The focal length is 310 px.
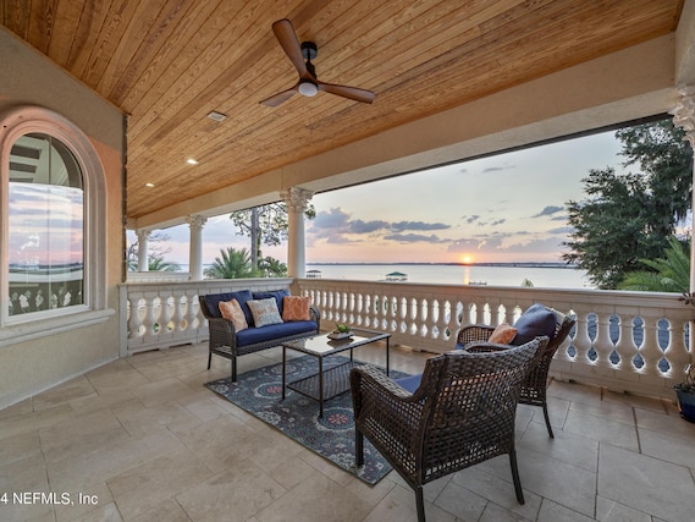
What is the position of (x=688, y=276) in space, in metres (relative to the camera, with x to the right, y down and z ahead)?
(3.38, 0.16, 3.00)

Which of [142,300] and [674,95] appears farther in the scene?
[142,300]

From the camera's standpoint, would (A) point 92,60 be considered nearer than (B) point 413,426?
No

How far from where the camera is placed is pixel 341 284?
5203 mm

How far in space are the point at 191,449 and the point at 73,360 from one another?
7.52 ft

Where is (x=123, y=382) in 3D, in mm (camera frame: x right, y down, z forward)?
(-2272, 1233, 3213)

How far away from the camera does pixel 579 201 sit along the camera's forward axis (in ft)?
23.3

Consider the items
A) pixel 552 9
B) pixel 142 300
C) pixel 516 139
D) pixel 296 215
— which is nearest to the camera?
pixel 552 9

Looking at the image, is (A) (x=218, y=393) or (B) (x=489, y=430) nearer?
(B) (x=489, y=430)

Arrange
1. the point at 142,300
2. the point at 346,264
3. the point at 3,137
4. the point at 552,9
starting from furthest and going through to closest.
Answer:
the point at 346,264 > the point at 142,300 > the point at 3,137 > the point at 552,9

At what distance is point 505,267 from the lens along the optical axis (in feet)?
21.8

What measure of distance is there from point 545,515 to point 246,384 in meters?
2.56

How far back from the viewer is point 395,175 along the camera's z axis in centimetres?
493

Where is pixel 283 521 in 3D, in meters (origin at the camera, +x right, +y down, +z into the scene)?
(-0.29, 1.22, 1.46)

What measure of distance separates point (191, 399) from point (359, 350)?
2137 millimetres

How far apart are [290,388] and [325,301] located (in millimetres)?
2769

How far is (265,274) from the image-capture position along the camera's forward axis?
7.83 meters

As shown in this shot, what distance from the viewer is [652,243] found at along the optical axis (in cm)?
604

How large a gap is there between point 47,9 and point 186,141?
2376mm

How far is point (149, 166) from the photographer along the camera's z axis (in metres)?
6.11

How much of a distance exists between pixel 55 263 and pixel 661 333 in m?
6.00

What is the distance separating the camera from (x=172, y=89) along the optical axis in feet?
11.4

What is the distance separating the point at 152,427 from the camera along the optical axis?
233 cm
